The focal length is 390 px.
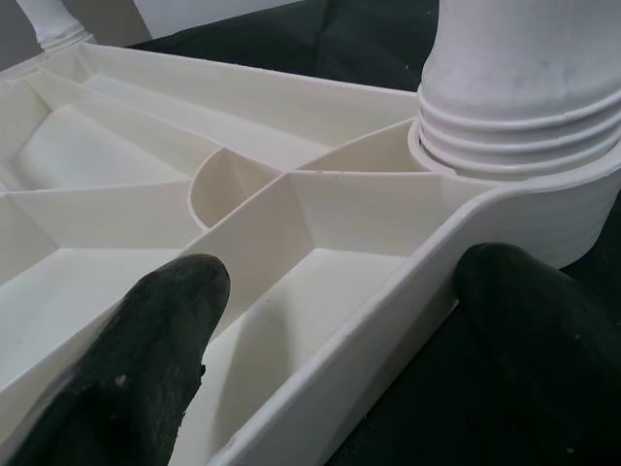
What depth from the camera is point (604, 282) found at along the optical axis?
0.099m

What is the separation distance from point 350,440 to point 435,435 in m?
0.020

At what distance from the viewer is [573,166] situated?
8.7cm

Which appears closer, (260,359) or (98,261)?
(260,359)

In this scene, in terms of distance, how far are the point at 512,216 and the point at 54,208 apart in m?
0.185

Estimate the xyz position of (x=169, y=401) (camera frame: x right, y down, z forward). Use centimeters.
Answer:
(-2.4, 3.0, 6.7)

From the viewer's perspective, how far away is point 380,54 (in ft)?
0.819

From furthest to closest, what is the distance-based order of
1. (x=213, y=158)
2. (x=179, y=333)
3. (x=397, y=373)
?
(x=213, y=158) → (x=397, y=373) → (x=179, y=333)

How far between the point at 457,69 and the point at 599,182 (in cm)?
4.0

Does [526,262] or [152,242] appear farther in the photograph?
[152,242]

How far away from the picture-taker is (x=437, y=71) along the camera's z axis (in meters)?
0.095

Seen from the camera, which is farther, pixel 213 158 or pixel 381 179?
pixel 213 158

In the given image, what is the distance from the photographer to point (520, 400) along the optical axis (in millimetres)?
72

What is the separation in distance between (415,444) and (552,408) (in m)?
0.035

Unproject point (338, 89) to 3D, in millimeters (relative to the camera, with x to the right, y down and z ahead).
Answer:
(12, -58, 164)

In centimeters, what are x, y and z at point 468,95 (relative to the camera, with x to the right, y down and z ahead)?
(3.6, -3.0, 8.9)

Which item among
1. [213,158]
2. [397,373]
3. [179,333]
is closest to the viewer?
[179,333]

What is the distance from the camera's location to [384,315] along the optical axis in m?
0.077

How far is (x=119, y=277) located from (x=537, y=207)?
0.150 metres

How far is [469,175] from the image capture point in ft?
0.316

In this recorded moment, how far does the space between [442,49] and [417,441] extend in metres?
0.092

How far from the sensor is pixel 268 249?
0.430 ft

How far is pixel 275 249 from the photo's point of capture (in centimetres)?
13.3
